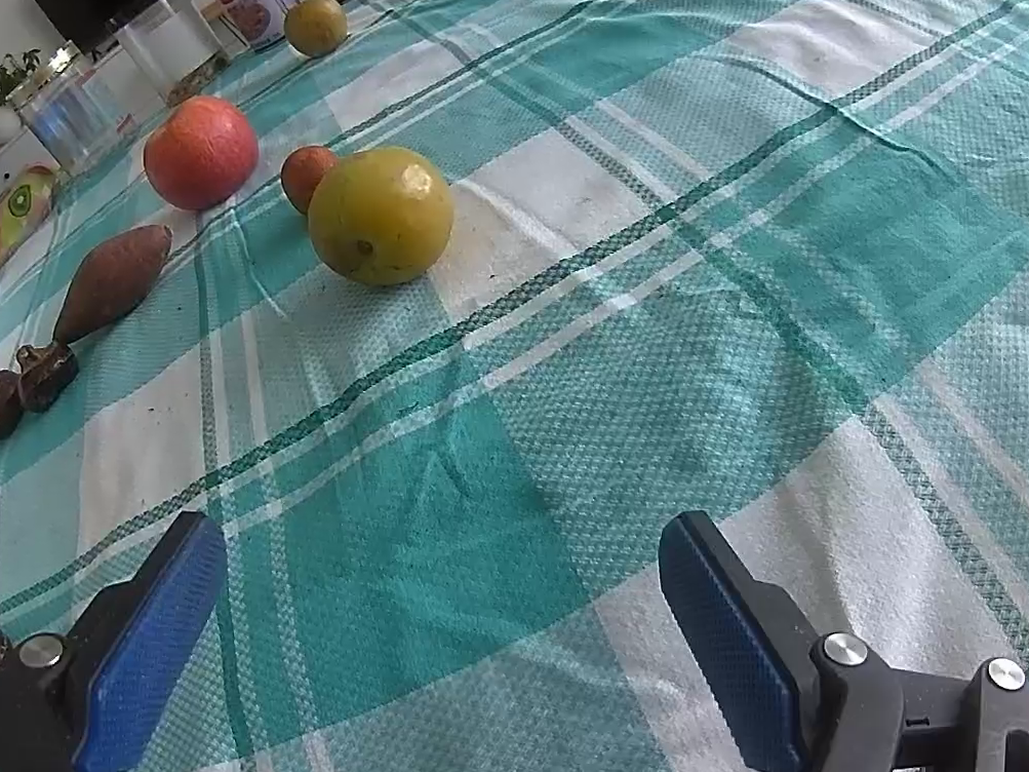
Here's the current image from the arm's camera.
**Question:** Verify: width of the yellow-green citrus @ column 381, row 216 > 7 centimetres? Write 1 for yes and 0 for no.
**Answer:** 0

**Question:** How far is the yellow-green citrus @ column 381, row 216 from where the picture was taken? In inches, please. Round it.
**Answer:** 8 inches

